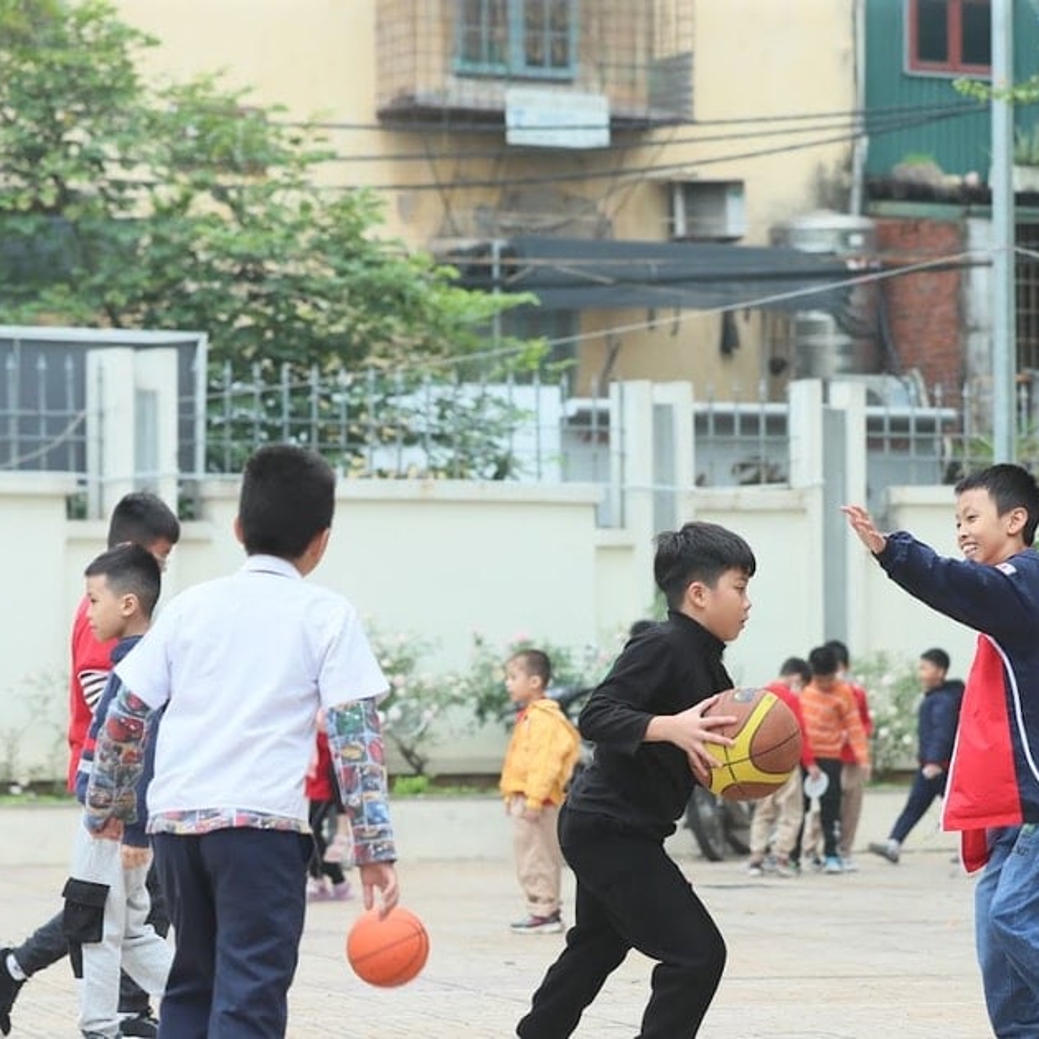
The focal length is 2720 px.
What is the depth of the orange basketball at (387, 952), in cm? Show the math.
Endpoints: (345, 947), (430, 947)
Physical size ≈ 19.5 cm
Apparent size = 430 − 345 = 85 px
Distance from the camera = focal length × physical size / apparent size = 2720 × 19.5 / 85 = 624.0 cm
